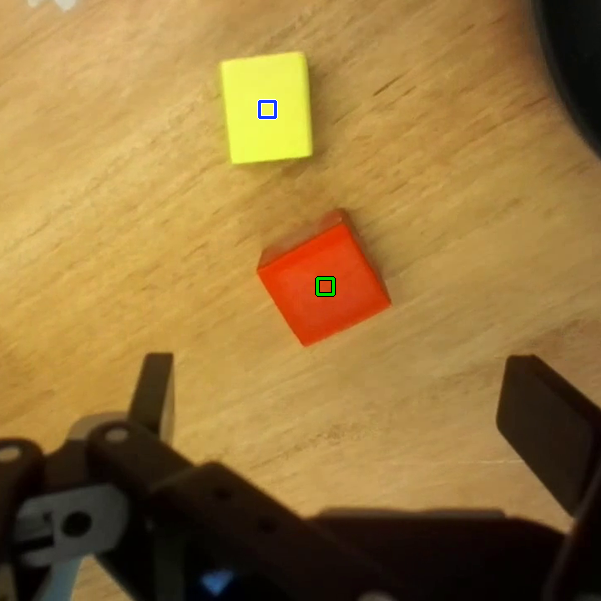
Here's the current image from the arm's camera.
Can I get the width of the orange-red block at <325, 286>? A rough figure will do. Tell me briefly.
Just about 4 cm.

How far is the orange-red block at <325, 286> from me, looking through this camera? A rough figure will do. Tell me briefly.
Roughly 22 cm.

